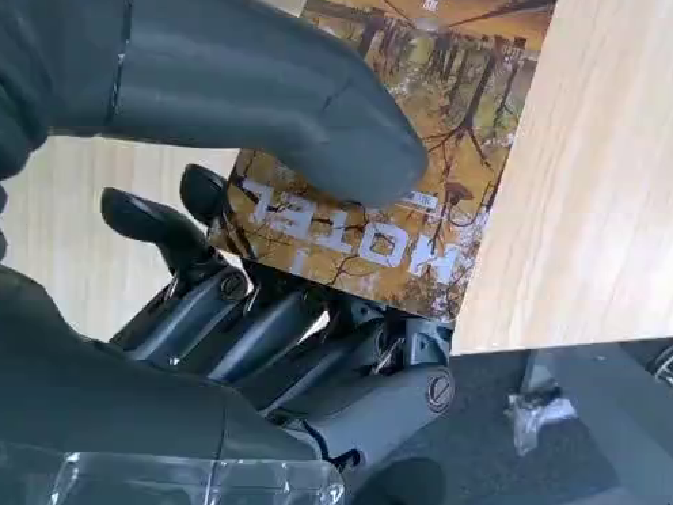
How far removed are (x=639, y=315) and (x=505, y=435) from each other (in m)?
1.28

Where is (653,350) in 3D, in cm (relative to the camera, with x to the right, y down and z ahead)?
(94.4, 29.4, 164.2)

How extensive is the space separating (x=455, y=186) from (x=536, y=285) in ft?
0.79

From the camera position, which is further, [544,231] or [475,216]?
[544,231]

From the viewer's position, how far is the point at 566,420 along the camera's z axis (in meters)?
1.64

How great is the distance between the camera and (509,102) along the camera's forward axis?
4.97 inches

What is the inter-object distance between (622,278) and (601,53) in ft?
0.50

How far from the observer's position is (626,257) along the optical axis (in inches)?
14.31

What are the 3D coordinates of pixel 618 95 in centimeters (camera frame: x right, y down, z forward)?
(15.6, -8.7, 31.0)

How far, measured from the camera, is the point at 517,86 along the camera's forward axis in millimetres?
127

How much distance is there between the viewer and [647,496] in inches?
45.24

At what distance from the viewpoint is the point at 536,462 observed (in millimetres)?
1668

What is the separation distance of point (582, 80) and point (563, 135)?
3.0 centimetres

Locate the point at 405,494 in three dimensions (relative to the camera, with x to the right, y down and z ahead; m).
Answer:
(0.178, 0.622, 1.483)

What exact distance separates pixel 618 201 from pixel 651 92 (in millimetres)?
66

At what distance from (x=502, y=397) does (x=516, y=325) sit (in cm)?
123.8

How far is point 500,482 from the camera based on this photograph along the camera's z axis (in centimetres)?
163.3

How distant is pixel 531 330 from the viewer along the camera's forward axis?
1.171ft

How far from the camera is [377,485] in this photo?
1437mm
